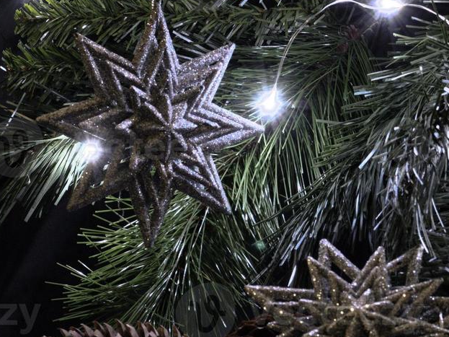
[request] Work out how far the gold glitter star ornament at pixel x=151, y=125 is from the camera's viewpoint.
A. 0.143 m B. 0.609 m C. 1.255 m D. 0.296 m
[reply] B. 0.609 m
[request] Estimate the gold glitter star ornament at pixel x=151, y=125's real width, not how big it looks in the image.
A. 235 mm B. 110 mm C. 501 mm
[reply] B. 110 mm
